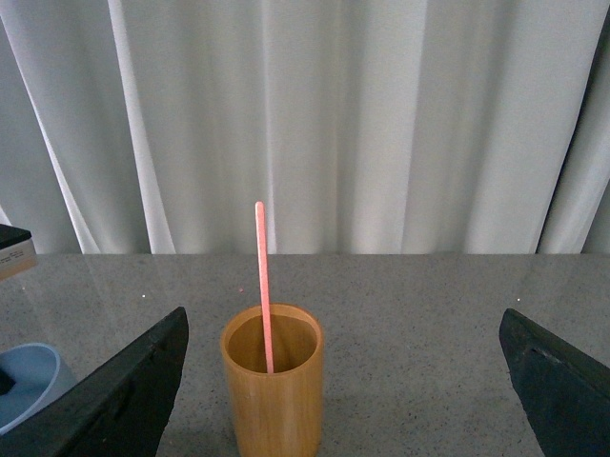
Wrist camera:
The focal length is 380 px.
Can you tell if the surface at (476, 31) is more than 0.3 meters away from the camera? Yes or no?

yes

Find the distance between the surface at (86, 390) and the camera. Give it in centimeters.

It's about 6.9 centimeters away.

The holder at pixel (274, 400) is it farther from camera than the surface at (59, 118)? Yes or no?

no

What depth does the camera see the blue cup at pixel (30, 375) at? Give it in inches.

The depth is 12.3 inches.

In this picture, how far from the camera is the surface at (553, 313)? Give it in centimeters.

51.0 centimeters, roughly.

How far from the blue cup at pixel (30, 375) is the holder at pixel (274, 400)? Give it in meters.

Somewhere around 0.209 meters.

